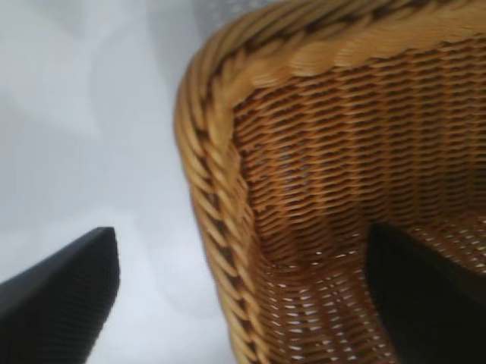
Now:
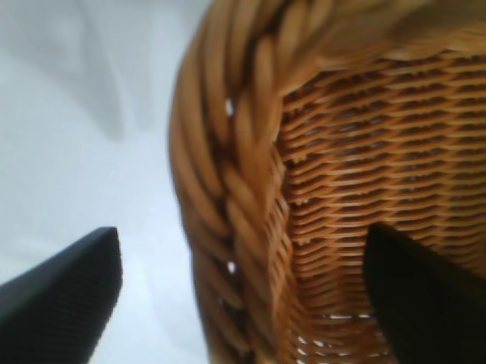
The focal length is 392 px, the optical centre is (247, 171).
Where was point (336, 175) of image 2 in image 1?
[276, 158]
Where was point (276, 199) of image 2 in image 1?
[237, 178]
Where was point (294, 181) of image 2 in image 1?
[248, 165]
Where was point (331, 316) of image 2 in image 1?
[289, 266]
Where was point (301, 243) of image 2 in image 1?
[259, 210]
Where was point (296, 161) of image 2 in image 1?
[247, 151]
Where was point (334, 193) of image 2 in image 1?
[277, 171]
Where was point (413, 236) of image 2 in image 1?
[337, 196]
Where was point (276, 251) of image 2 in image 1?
[242, 216]
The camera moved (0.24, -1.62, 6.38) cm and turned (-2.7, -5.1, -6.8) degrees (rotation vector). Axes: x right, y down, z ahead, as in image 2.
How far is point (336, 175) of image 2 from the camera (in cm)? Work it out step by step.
Match in image 1: (276, 158)
Lens distortion: small
Corrected for the turn = (276, 158) rotated by (2.7, 5.1, 6.8) degrees = (314, 145)
Parallax in y = 145 − 175 = -30 px
Pixels from centre = 145 − 171 = -26 px
Depth = (focal length × move down − pixels from centre × move ahead) / parallax = (392 × (-1.62) − (-26) × 6.38) / (-30) = (-635.04 − (-165.88)) / (-30) = -469.16 / (-30) = 15.6 cm
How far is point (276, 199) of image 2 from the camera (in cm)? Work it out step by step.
Match in image 1: (237, 178)
Lens distortion: small
Corrected for the turn = (237, 178) rotated by (2.7, 5.1, 6.8) degrees = (272, 160)
Parallax in y = 160 − 199 = -39 px
Pixels from centre = 160 − 171 = -11 px
Depth = (focal length × move down − pixels from centre × move ahead) / parallax = (392 × (-1.62) − (-11) × 6.38) / (-39) = (-635.04 − (-70.18)) / (-39) = -564.86 / (-39) = 14.5 cm
